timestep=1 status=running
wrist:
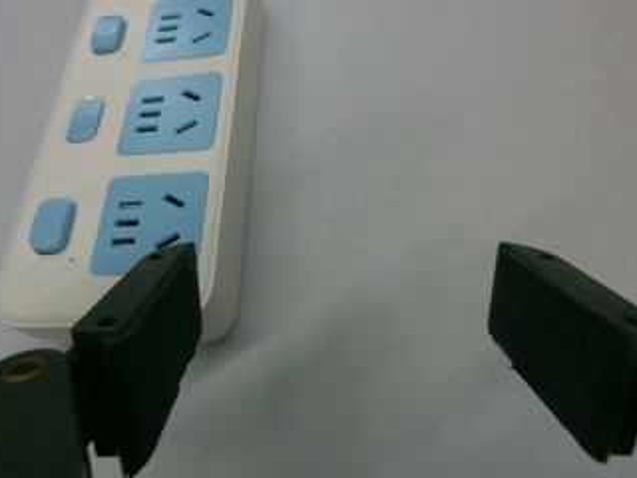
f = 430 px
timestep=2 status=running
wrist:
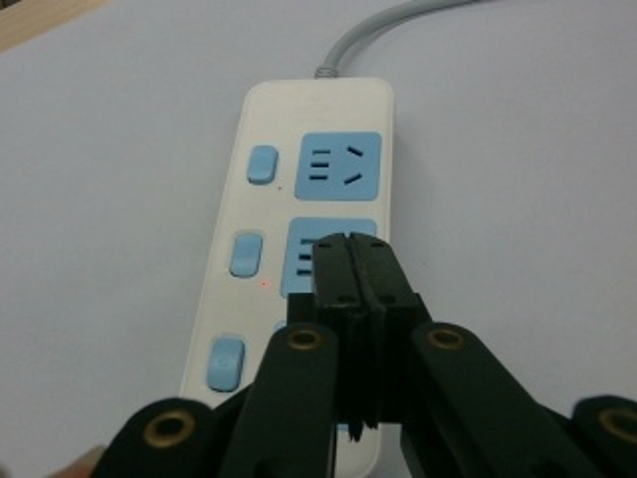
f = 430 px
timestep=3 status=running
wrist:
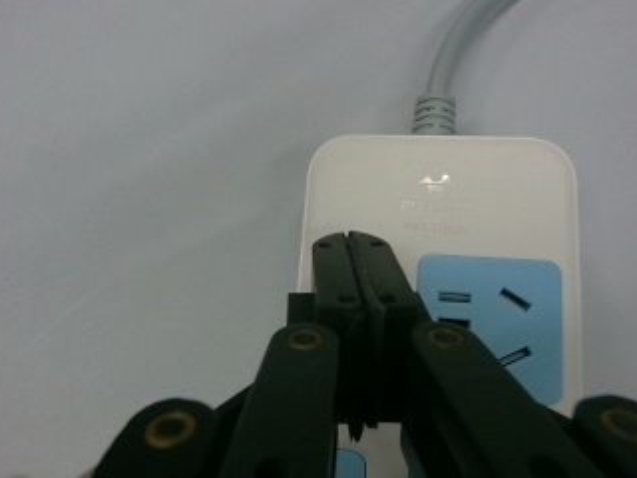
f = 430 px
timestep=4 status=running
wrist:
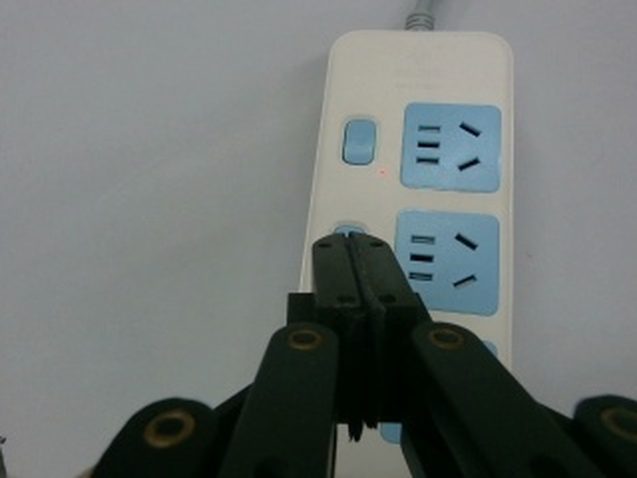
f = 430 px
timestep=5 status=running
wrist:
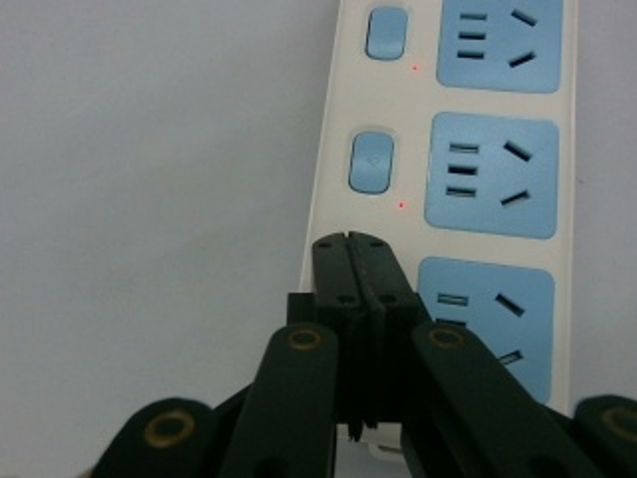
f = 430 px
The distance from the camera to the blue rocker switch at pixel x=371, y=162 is 123 millimeters.
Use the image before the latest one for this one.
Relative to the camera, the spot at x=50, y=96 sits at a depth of 222 millimeters.
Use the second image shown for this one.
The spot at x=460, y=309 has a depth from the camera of 178 millimeters.
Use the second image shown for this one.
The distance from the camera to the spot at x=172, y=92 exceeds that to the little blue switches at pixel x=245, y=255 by 89 millimeters.
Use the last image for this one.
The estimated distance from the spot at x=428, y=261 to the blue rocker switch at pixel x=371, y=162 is 32 millimeters.
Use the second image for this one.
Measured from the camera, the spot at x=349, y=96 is 197 millimeters away.
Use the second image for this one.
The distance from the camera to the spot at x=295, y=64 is 253 millimeters.
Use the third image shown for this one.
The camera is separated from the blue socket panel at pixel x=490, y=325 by 106 millimeters.
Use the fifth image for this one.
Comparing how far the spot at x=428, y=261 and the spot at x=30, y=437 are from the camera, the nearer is the spot at x=428, y=261.
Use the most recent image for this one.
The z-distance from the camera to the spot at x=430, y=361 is 67 millimeters.
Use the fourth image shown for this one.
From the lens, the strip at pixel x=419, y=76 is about 165 millimeters away.
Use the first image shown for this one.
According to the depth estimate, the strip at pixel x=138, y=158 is 143 millimeters from the camera.
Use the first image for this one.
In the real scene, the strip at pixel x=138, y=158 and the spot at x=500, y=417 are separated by 139 millimeters, point to point.
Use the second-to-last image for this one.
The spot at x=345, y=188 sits 157 millimeters from the camera.
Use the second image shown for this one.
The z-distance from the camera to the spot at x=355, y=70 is 243 millimeters.
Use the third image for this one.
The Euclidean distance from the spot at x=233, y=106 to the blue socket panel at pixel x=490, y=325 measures 118 millimeters.
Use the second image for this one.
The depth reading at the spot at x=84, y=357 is 193 millimeters.
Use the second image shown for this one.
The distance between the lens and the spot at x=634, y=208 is 186 millimeters.
